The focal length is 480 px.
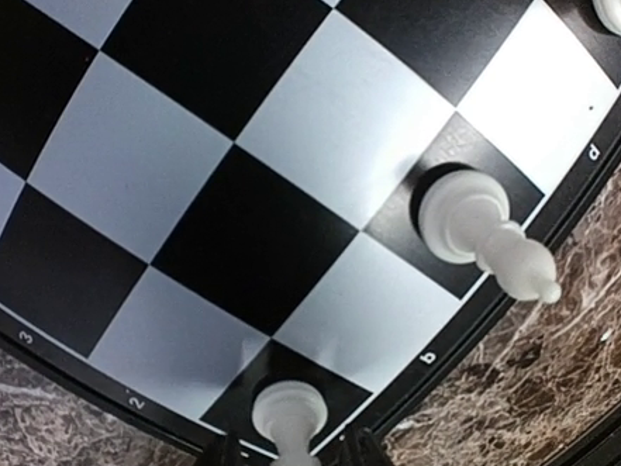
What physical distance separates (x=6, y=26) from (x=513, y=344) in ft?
0.515

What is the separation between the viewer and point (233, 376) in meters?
0.110

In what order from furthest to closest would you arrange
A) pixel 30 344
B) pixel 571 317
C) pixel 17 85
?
pixel 571 317 → pixel 30 344 → pixel 17 85

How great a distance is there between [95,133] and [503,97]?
8.3 centimetres

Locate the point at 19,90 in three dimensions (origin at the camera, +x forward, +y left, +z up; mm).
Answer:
(80, 57, 27)

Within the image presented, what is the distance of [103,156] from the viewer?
0.287 ft

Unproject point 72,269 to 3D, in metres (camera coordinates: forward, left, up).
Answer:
(0.095, 0.051, -0.009)

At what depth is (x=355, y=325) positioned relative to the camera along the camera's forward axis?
0.108 m

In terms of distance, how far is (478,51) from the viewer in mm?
88

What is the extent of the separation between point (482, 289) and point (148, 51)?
0.089 metres

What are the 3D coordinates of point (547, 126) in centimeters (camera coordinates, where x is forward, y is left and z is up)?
(9.6, -5.2, 2.3)

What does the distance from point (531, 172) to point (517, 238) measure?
3.0cm

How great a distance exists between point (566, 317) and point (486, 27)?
0.320ft

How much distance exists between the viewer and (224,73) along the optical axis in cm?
8.5

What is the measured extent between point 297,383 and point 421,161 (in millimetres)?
58

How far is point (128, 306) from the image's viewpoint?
0.329ft

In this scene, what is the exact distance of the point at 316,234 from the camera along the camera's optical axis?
0.324 feet

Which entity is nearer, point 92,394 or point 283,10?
point 283,10

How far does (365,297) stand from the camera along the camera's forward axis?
0.106 meters

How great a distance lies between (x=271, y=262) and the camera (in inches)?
3.93

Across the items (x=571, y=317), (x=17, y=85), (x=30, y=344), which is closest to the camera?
(x=17, y=85)

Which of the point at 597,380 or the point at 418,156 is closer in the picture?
the point at 418,156

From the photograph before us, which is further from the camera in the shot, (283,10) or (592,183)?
(592,183)
